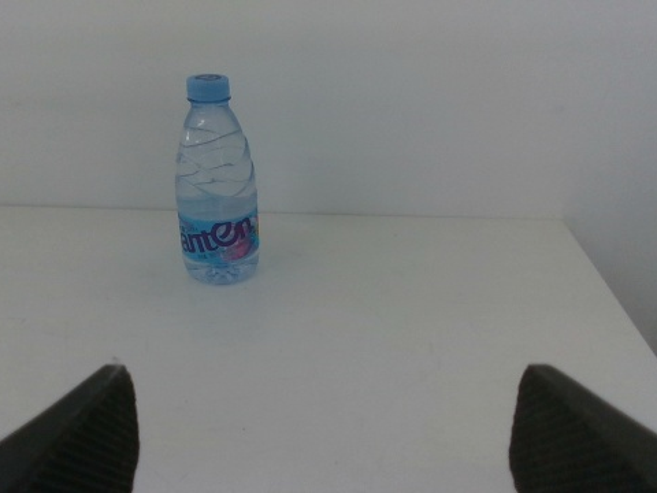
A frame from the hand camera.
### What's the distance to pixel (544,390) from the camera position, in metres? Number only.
0.107

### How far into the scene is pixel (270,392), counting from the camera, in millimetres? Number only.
393

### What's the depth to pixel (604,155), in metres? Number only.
0.618

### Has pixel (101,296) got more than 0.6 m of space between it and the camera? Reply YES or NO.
NO

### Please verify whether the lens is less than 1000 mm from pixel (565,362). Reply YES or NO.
YES

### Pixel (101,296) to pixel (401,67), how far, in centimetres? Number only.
33.7

